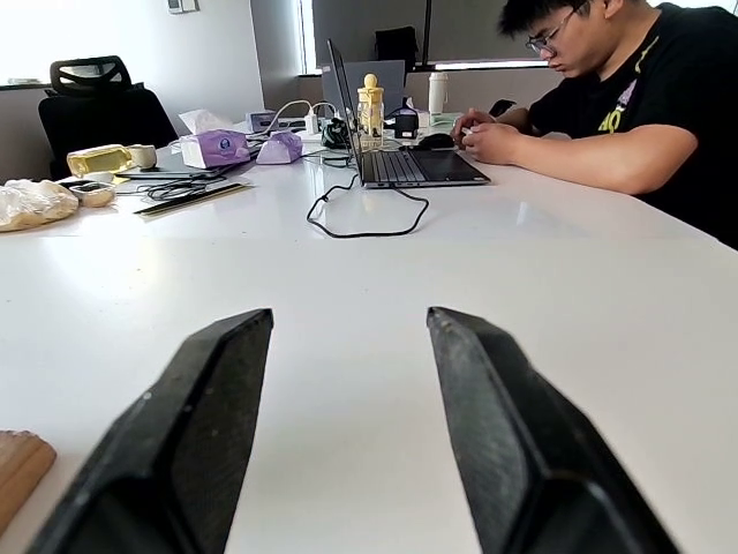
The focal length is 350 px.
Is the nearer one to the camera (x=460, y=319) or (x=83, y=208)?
(x=460, y=319)

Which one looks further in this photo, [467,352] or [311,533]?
[311,533]

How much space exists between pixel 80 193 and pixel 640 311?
2.585ft

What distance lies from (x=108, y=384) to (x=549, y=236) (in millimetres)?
478

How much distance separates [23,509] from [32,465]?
0.070 ft

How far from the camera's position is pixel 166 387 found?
6.3cm

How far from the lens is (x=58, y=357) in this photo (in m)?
0.27

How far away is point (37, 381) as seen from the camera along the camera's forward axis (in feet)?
0.82

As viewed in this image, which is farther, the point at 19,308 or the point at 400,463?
the point at 19,308

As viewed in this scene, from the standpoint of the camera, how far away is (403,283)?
35.3 cm

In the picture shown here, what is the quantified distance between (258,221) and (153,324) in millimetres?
256

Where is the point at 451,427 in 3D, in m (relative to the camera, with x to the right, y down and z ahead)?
(0.022, 0.032, 0.084)

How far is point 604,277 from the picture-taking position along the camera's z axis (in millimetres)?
351

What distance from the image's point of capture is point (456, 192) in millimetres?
610

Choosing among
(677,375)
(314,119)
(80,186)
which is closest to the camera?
(677,375)

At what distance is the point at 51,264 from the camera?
40.9 centimetres

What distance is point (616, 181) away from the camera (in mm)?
578

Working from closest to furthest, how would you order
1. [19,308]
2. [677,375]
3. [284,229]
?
[677,375], [19,308], [284,229]

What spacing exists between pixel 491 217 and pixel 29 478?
1.735 feet

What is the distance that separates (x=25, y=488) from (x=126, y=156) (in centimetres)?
87.5

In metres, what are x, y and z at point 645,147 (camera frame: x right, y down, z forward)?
(0.445, -0.233, 0.546)

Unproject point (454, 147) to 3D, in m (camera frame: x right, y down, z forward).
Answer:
(0.260, -0.410, 0.963)

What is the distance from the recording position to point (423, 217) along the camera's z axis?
51.2cm
